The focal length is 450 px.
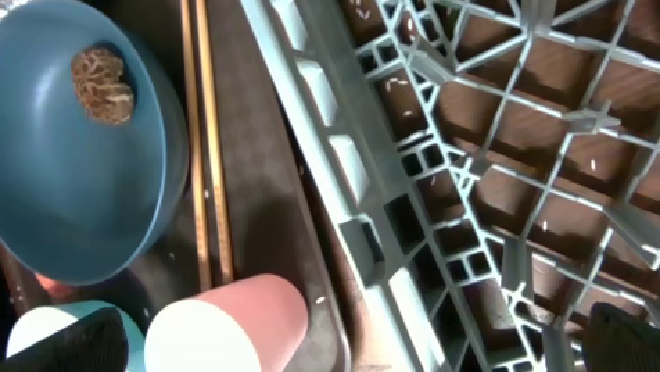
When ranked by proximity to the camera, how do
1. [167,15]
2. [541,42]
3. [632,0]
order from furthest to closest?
1. [167,15]
2. [541,42]
3. [632,0]

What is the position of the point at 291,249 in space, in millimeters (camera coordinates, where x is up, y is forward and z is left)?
(-44, 317, 26)

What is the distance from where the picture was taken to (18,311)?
1.463ft

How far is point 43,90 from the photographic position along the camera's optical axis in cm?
37.6

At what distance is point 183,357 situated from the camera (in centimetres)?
25.3

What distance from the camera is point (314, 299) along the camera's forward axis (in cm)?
31.5

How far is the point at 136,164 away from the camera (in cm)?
36.2

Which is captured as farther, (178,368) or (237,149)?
(237,149)

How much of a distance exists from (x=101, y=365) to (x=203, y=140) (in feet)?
0.856

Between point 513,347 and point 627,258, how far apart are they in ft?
0.267

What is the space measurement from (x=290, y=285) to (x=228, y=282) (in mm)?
50

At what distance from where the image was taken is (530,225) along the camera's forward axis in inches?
9.52

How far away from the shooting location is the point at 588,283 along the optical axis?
0.762ft

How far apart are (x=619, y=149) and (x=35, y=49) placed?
0.407m

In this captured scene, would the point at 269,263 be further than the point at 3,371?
Yes

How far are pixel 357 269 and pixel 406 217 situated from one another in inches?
2.68

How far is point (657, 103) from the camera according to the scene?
218mm

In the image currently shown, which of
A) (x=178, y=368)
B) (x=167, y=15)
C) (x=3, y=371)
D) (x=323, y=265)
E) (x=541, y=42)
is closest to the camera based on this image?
(x=3, y=371)

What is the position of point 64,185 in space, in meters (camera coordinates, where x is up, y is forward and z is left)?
(0.001, 0.391, 0.224)

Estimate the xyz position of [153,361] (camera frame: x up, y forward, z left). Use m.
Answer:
(-0.100, 0.263, 0.100)

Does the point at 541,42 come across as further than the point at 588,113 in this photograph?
Yes

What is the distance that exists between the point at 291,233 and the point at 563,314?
0.176 metres

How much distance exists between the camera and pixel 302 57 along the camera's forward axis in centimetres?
20.9
